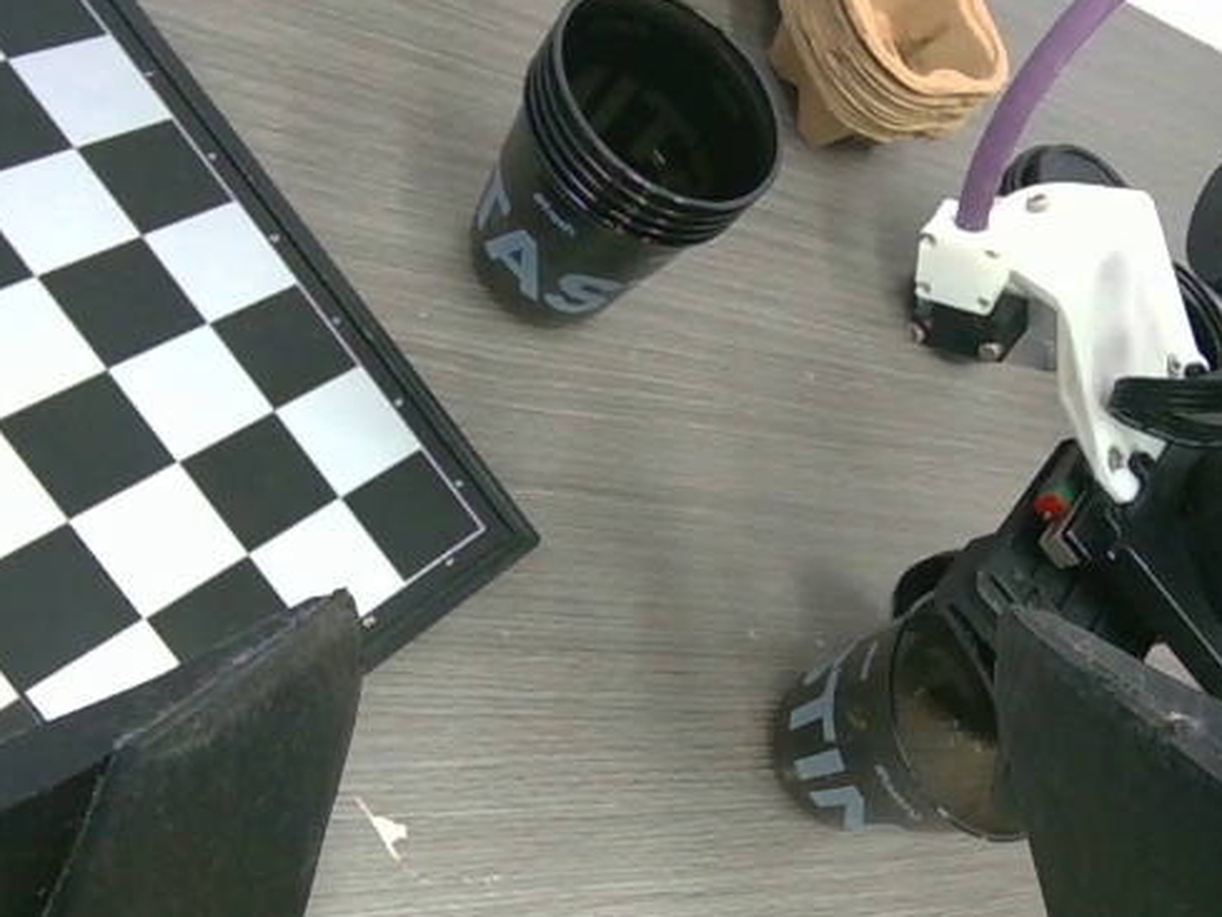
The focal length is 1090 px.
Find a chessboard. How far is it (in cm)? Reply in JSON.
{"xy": [41, 427], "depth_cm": 31.5}
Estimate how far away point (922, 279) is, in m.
0.260
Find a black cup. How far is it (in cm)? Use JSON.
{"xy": [644, 134], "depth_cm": 42.3}
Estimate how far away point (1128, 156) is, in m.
0.751
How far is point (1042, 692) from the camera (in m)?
0.130
